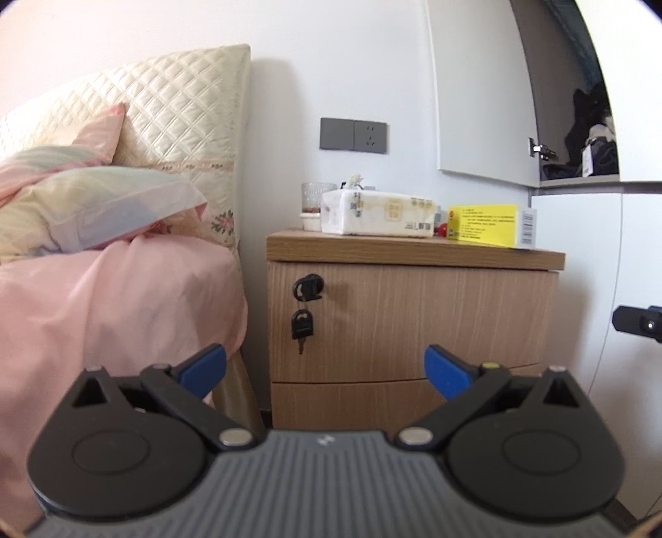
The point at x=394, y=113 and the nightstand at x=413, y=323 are 61 cm apart.
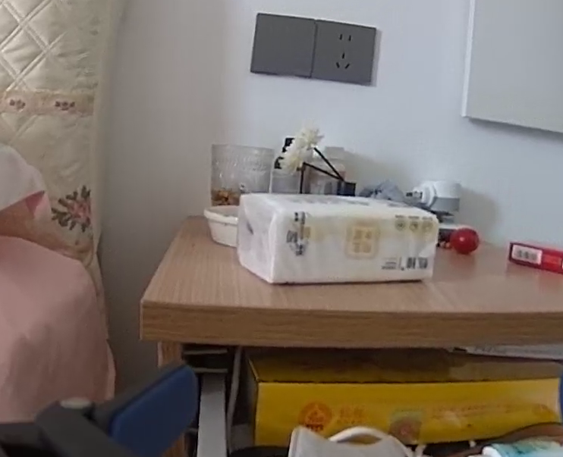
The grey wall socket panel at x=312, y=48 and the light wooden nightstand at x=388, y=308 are 51 cm apart.
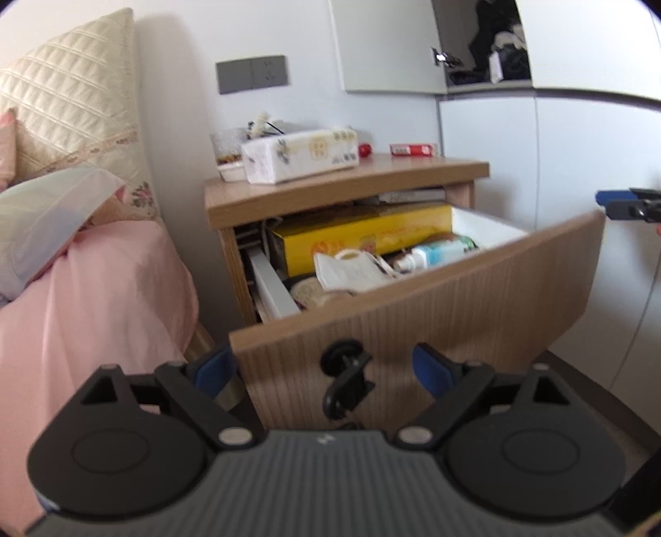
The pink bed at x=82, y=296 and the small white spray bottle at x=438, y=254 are 40 cm apart.
